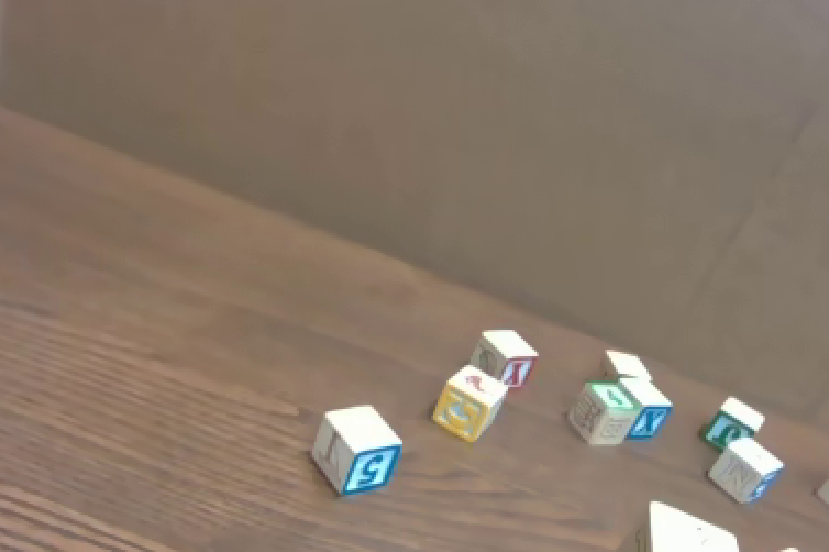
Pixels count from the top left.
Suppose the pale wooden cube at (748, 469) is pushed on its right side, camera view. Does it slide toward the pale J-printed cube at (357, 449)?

yes

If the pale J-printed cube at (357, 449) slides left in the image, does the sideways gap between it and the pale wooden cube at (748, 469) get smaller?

no

